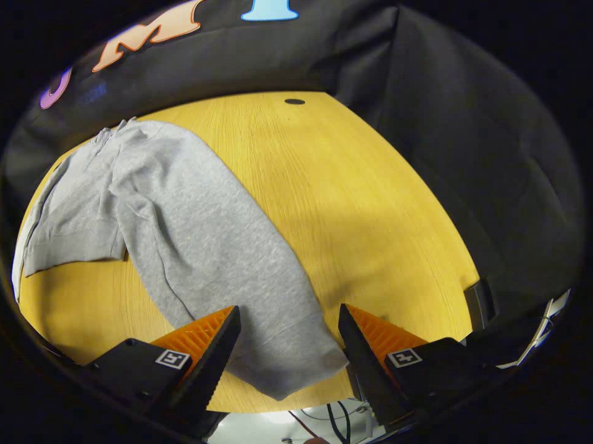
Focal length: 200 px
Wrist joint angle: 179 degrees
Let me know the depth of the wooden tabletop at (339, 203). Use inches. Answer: 9.0 in.
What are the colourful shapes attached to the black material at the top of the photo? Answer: They are colourful letters.
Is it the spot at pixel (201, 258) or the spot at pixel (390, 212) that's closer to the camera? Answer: The spot at pixel (201, 258).
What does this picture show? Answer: A grey garment lies on a yellowish wooden tabletop in front of a gripper with orange fingers, with black fabric and colourful letters behind.
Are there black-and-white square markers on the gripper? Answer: Yes, there are.
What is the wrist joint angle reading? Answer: 179 degrees
